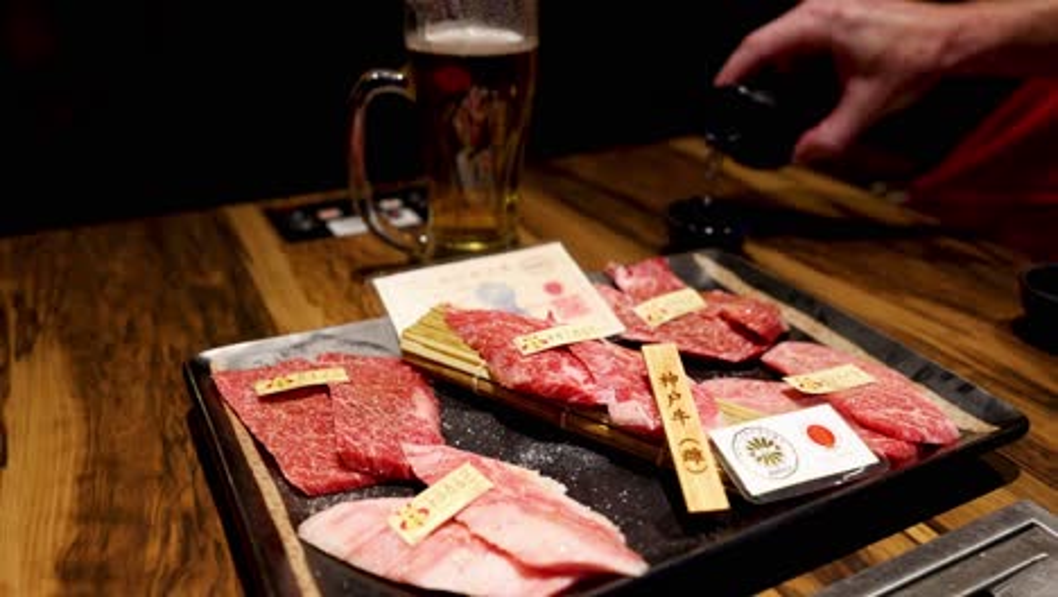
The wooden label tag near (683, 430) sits 56.9 cm from the camera.
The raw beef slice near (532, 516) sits 52.9 cm from the camera.
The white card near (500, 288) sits 70.6 cm from the camera.
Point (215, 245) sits 80.8 cm from the camera.
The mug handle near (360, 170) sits 75.5 cm from the camera.
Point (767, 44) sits 86.5 cm from the camera.
